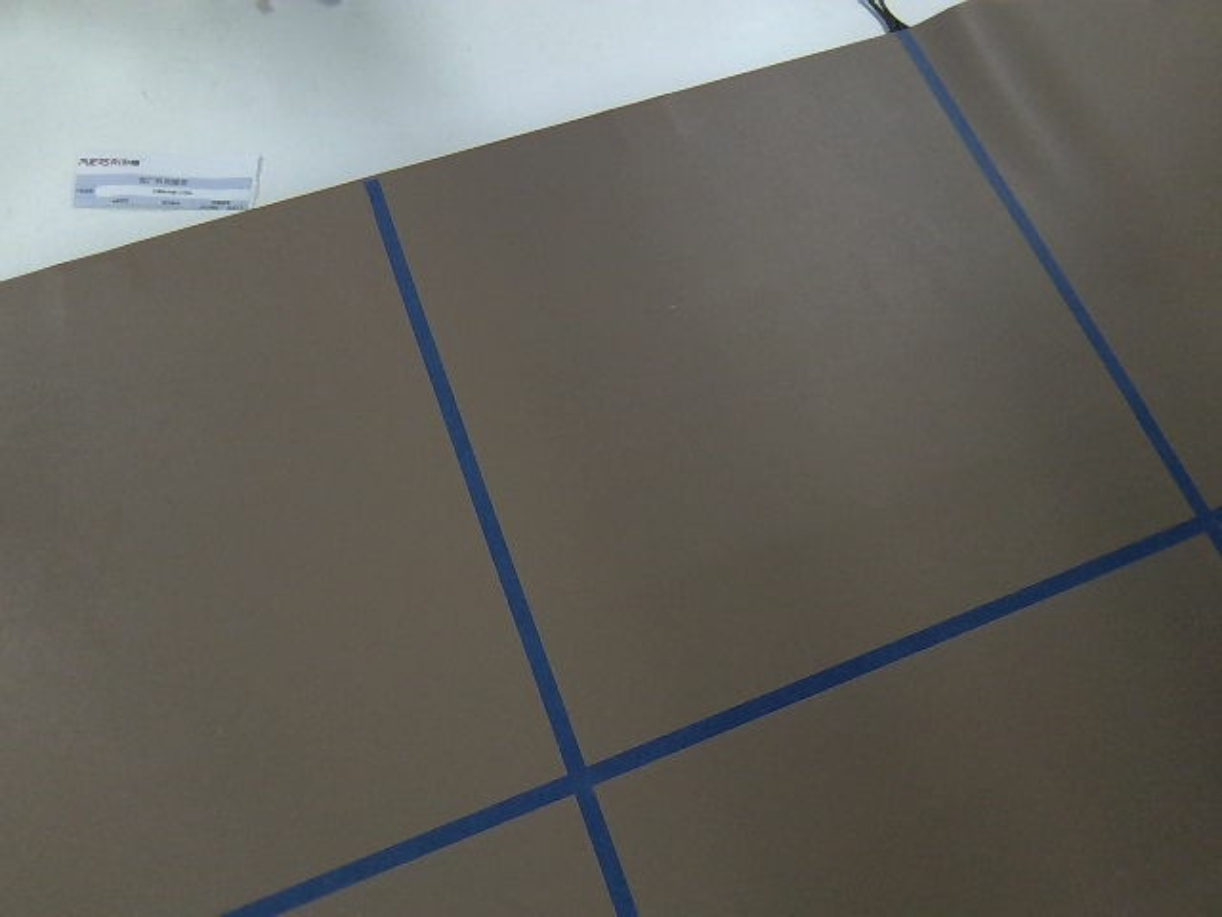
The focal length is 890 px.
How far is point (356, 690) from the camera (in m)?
0.477
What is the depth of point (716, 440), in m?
0.536
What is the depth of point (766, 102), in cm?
62.3
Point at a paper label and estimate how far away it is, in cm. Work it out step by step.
Pixel: (155, 182)
Opposite edges: (75, 180), (256, 183)
Apparent size = sqrt((256 - 75)^2 + (183 - 180)^2) = 181 px
Physical size: about 14.0 cm
Distance = focal length * physical size / apparent size = 890 * 14.0 / 181 = 68.8 cm
